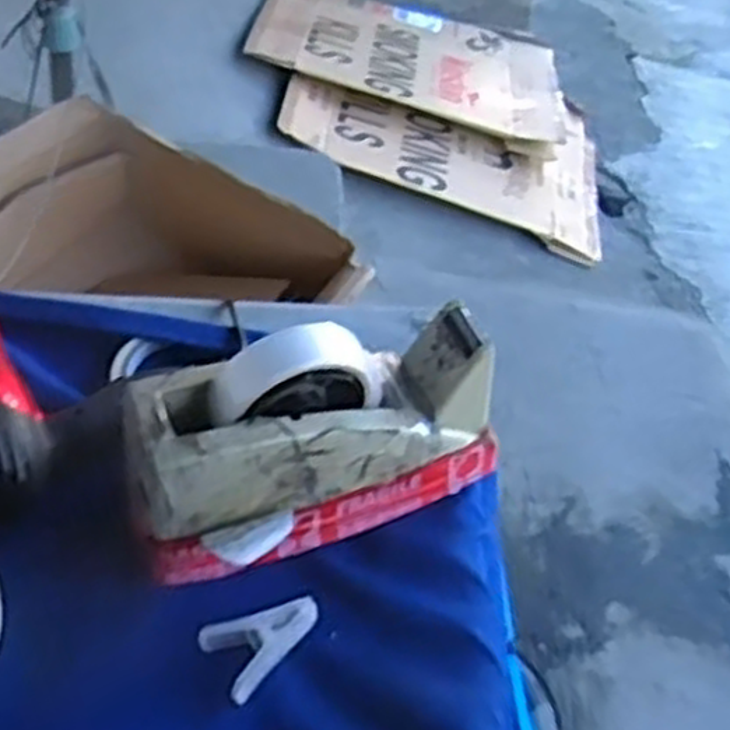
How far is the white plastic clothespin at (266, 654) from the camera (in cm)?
53.2
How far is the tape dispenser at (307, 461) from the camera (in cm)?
56.6
